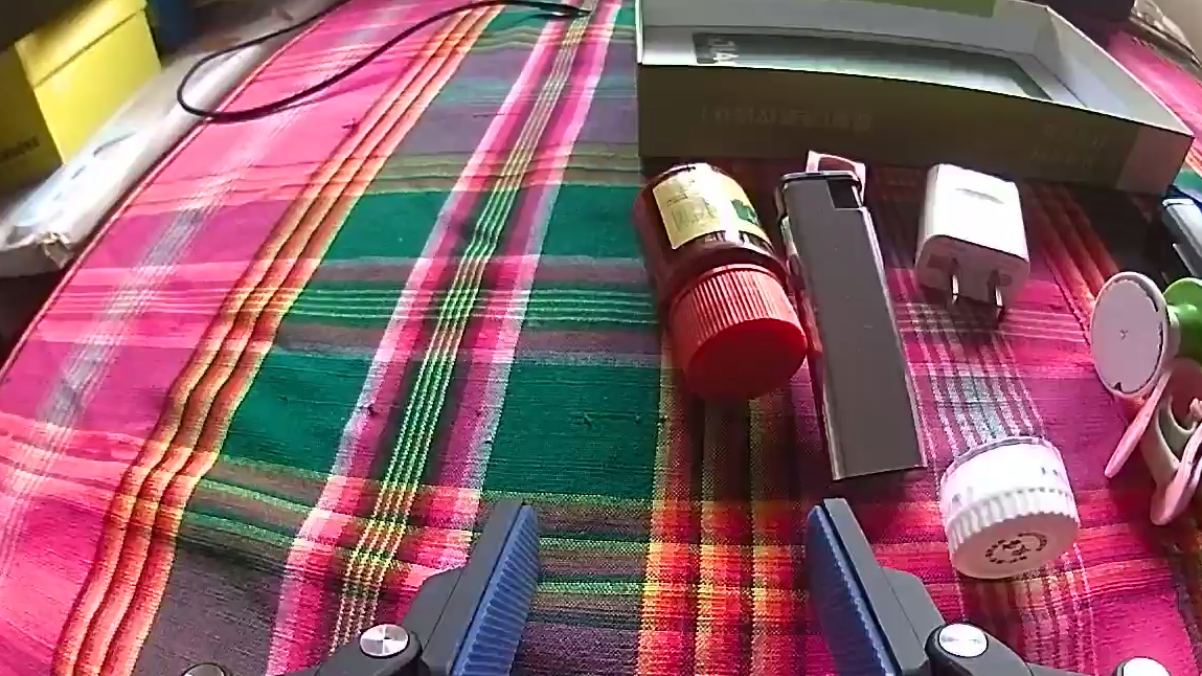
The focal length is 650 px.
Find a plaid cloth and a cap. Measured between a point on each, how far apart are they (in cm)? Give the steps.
Plaid cloth: pixel (371, 312), depth ≈ 17.0 cm
Cap: pixel (732, 325), depth ≈ 12.7 cm
Difference across the image ≈ 9.8 cm
Depth difference = 17.0 − 12.7 = 4.3 cm
Total distance = √(difference across the image² + depth difference²) = √(9.8² + 4.3²) = 10.7 cm
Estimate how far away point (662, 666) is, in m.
0.107
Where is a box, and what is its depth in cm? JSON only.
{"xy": [796, 75], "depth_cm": 19.3}
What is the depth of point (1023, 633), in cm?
10.7
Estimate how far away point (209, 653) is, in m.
0.100
